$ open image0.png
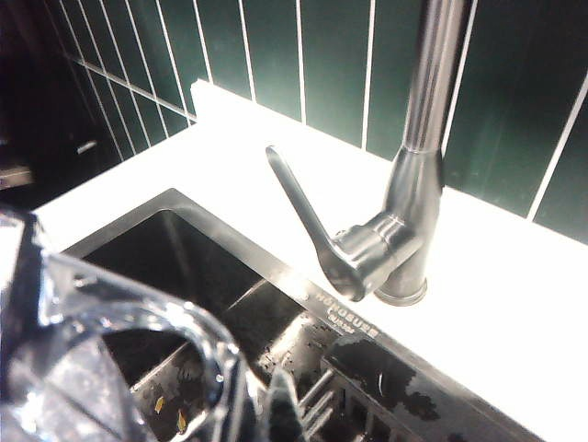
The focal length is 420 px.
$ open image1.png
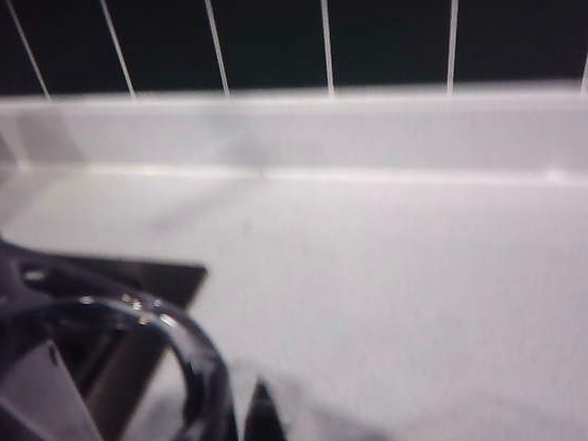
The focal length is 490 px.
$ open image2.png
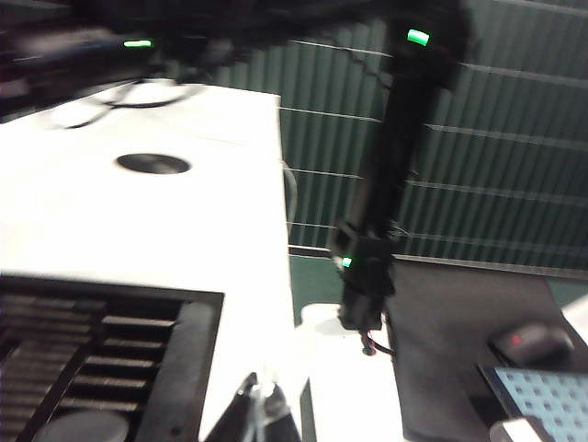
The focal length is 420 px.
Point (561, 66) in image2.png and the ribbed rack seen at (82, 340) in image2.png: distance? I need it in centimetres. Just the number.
222.7
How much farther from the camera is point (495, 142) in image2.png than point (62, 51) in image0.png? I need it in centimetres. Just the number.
127.2
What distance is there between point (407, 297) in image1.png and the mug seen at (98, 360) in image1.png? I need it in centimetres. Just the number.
15.6
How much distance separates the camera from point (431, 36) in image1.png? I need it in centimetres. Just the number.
29.9
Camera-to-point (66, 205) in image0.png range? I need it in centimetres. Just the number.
46.2
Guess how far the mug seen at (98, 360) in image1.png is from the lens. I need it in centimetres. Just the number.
23.7
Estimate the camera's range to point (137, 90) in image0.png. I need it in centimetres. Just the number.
68.0
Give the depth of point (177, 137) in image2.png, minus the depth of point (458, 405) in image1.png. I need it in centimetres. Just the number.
102.9
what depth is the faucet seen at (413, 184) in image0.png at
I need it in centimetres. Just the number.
26.7
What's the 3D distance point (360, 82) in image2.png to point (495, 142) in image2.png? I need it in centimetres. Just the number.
74.9
